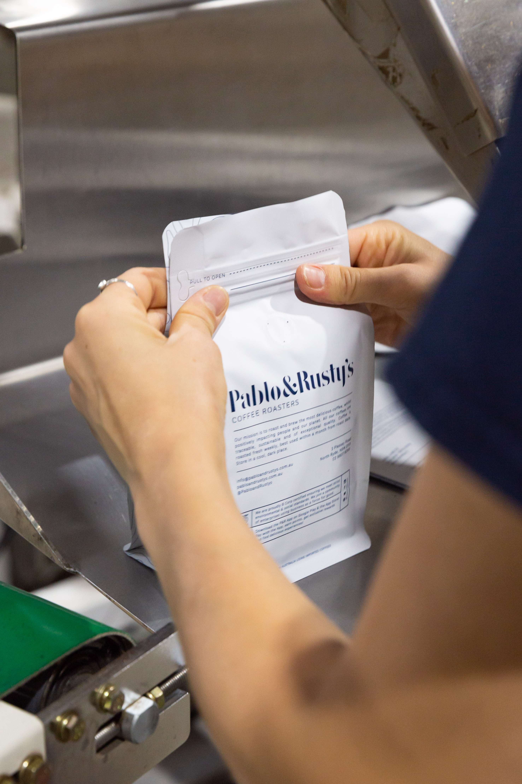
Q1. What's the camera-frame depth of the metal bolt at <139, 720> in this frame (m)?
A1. 0.518 metres

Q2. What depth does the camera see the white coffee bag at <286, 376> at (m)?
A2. 0.625 metres

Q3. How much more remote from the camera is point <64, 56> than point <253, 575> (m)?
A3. 0.234 metres

